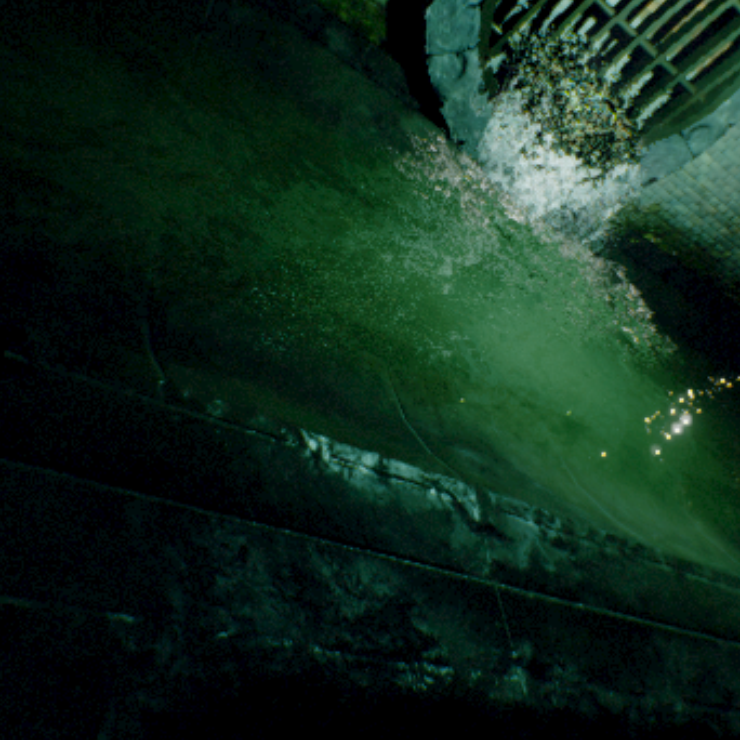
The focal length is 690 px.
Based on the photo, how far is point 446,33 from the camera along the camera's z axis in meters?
5.41

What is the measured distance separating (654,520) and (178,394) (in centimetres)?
312

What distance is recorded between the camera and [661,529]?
4024 millimetres

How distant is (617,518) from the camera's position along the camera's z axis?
373 centimetres

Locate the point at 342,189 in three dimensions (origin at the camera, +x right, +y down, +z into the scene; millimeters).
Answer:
(-198, -1350, 5051)

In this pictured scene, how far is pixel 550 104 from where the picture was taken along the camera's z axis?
6.19m

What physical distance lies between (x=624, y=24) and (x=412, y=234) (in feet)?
8.49

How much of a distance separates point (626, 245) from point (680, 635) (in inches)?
212

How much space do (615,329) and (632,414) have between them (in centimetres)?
115

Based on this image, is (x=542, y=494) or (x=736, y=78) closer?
(x=542, y=494)

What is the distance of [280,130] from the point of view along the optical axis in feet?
15.7

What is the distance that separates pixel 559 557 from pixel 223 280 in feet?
6.28

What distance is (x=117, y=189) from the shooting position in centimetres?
347

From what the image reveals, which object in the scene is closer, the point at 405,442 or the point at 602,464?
the point at 405,442

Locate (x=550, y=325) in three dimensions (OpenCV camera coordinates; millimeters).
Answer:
(1583, -400, 5935)

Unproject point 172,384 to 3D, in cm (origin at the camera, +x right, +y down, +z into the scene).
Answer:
(-60, 3, 218)

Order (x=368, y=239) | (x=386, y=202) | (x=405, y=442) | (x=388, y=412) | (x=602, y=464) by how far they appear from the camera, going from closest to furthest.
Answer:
1. (x=405, y=442)
2. (x=388, y=412)
3. (x=602, y=464)
4. (x=368, y=239)
5. (x=386, y=202)

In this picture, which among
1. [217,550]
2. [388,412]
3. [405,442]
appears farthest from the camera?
[388,412]

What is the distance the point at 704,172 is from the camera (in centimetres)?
701

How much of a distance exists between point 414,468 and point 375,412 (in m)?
0.58

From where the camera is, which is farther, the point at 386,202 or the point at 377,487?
the point at 386,202

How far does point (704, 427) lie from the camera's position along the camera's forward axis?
22.0 feet

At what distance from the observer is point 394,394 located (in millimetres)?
3452
